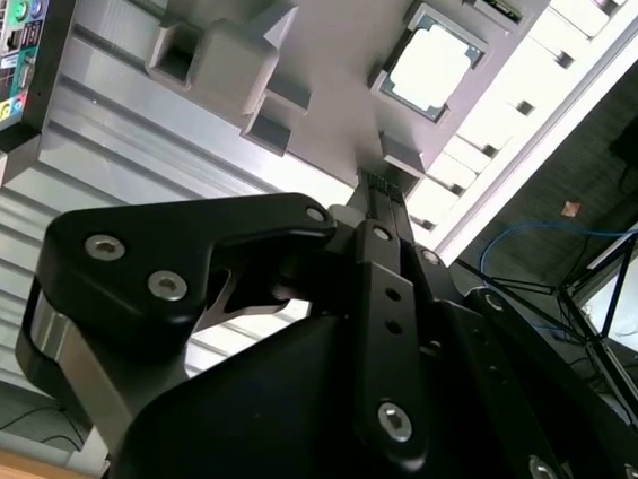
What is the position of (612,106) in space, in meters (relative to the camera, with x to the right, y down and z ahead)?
(0.783, -0.354, 1.149)

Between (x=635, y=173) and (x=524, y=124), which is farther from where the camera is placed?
(x=635, y=173)

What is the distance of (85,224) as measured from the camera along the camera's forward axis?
0.266 feet

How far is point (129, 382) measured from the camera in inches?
2.78

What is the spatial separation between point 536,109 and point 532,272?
1.285 m

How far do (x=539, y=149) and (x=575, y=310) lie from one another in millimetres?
1097

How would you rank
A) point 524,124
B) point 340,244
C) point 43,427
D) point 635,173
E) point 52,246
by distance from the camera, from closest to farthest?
point 52,246 → point 340,244 → point 524,124 → point 635,173 → point 43,427

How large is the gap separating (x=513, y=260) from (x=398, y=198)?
4.662ft

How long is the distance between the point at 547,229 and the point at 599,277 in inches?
7.94

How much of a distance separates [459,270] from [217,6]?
4.323 ft

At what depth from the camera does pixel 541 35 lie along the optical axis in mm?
297

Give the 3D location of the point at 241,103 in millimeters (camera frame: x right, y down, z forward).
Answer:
(-32, -57, 187)

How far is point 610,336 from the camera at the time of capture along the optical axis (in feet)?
4.592

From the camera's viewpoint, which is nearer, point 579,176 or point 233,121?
point 233,121

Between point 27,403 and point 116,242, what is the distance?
5.373 feet

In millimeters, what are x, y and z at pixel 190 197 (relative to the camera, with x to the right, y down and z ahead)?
(-108, -36, 380)

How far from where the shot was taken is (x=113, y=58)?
32.0cm

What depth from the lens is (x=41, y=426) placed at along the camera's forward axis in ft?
4.432

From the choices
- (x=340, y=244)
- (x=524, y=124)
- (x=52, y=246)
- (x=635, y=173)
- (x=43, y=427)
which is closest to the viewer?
(x=52, y=246)

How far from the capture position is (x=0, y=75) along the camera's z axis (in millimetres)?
278

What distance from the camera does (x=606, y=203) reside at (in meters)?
1.311

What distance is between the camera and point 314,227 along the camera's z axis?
0.365ft

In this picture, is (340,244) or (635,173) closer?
(340,244)
